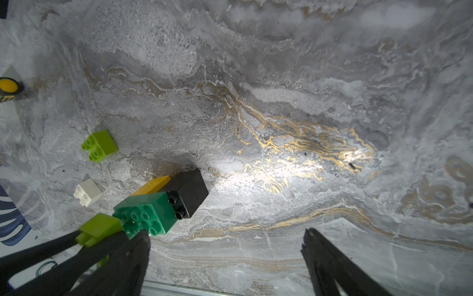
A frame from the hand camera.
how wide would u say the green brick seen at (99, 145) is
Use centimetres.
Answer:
3.5 centimetres.
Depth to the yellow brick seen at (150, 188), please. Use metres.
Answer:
0.188 metres.
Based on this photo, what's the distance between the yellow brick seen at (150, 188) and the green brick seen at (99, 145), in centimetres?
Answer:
9.4 centimetres.
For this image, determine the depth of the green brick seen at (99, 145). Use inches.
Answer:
8.4 inches.
